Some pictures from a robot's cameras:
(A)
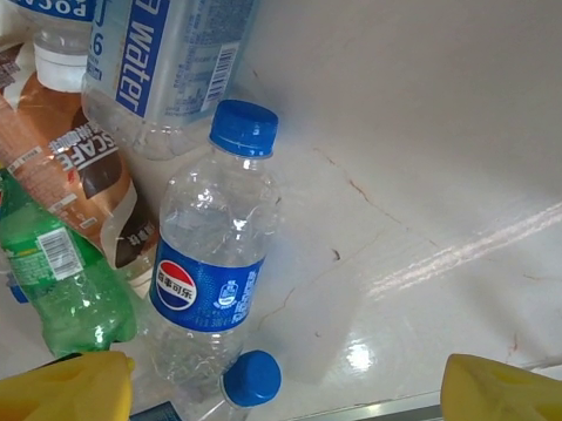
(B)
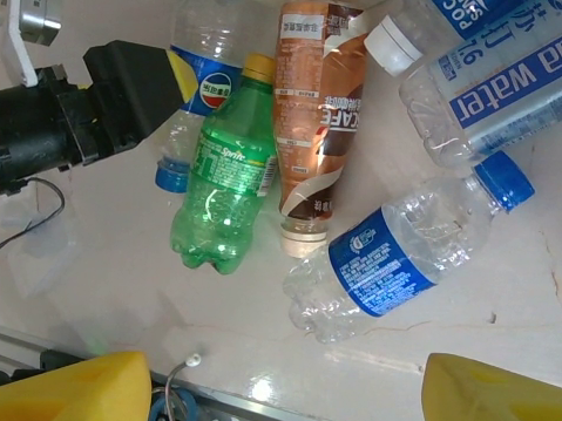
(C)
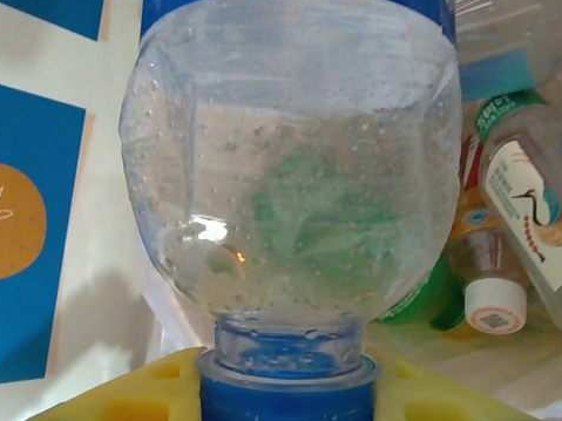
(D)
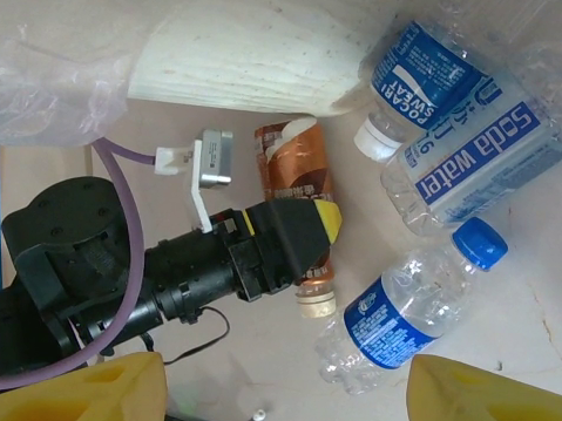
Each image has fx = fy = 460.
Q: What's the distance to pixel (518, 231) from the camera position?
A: 293 millimetres.
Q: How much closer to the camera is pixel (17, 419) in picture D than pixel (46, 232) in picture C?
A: 607 millimetres.
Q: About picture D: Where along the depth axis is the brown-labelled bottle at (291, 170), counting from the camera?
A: 357 millimetres.
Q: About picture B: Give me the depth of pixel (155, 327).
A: 443 millimetres.
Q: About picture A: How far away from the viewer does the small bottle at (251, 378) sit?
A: 263 millimetres.
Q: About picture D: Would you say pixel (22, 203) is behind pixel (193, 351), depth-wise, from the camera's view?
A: Yes.
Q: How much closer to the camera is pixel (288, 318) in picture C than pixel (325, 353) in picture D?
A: 262 millimetres.
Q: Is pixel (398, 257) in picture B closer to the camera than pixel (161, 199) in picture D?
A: Yes.
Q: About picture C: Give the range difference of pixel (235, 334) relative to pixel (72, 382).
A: -643 millimetres.
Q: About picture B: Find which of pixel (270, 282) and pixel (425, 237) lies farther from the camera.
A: Pixel (270, 282).
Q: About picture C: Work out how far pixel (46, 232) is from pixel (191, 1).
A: 686 millimetres.
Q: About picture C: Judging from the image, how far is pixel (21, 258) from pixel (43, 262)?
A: 32 millimetres.
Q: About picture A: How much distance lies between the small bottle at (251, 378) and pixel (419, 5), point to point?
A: 208 millimetres.
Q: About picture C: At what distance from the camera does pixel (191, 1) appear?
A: 78 millimetres.
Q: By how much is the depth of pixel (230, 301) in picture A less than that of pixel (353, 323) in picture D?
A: 83 millimetres.
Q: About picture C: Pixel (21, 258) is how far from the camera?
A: 651 millimetres.
